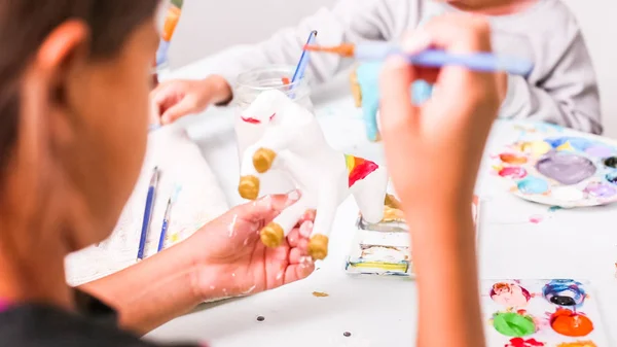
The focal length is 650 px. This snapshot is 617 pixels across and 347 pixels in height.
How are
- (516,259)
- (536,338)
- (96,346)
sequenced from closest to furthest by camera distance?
(96,346) → (536,338) → (516,259)

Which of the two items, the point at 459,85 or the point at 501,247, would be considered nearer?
the point at 459,85

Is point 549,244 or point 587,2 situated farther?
point 587,2

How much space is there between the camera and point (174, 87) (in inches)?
31.0

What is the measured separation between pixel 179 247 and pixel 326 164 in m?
0.15

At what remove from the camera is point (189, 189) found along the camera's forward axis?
2.12 feet

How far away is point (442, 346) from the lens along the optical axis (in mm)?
361

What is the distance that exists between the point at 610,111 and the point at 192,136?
0.63m

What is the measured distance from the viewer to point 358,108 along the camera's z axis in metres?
0.82

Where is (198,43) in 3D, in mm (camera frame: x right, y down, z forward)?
(-206, -243, 1220)

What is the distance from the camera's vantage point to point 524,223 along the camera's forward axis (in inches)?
23.2

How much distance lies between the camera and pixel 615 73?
971mm

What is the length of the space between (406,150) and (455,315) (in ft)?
0.32

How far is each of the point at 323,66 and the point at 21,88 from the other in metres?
0.66

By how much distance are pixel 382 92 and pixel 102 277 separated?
31 centimetres

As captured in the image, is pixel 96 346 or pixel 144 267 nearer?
pixel 96 346

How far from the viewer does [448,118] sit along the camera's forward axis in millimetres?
332

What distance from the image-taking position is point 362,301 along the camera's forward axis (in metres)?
0.51

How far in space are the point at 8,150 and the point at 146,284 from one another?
274mm

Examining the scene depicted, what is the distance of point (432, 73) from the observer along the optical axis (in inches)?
14.1

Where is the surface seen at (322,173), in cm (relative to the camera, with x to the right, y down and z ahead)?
(1, 0, 46)

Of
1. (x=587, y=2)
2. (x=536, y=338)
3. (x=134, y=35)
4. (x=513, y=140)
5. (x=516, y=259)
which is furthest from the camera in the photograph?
(x=587, y=2)

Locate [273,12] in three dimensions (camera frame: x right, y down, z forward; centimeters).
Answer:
(-6, -29, 118)
